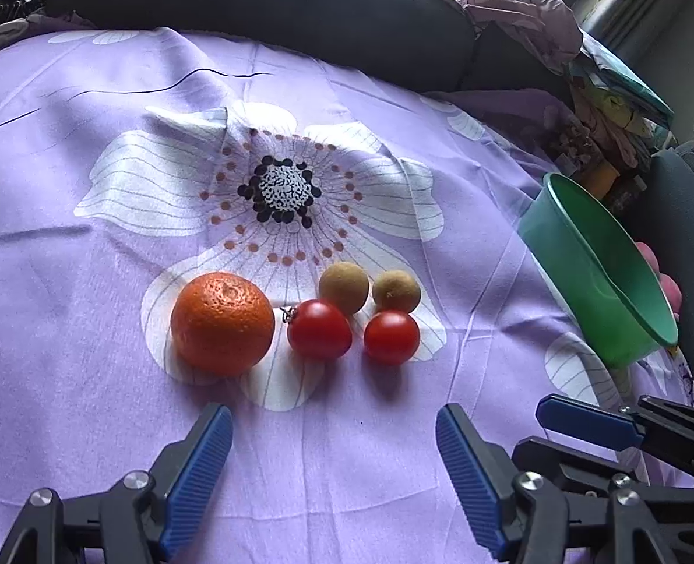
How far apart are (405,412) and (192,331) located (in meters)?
0.11

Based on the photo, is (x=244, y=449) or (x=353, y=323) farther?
(x=353, y=323)

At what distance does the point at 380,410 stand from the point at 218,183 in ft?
0.50

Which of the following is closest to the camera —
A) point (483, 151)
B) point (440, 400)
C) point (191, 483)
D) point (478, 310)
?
point (191, 483)

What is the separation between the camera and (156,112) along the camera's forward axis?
0.19m

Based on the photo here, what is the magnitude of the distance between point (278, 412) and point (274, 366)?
2.2cm

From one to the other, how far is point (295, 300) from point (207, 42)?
1.330 feet

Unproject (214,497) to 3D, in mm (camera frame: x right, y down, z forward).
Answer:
(-45, 72, 98)

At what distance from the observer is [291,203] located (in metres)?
0.21

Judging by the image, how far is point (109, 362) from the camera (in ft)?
0.34

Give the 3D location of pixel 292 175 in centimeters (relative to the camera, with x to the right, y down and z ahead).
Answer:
(-3.3, -6.6, 21.3)

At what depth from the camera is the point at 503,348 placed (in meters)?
0.21

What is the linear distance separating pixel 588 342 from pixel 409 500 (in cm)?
20.4

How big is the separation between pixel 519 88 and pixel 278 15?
1.511 feet

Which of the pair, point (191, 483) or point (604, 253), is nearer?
point (191, 483)

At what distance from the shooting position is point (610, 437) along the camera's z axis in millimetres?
125

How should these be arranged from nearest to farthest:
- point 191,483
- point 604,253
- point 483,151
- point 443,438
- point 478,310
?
point 191,483 → point 443,438 → point 478,310 → point 604,253 → point 483,151

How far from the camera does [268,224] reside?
19.8 cm

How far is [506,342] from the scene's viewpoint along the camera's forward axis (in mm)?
214

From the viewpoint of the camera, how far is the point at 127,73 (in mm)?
257

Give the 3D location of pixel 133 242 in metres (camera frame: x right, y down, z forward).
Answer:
(-0.095, -0.020, 0.139)

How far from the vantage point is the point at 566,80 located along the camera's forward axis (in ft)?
1.94

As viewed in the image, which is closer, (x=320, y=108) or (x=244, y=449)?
(x=244, y=449)
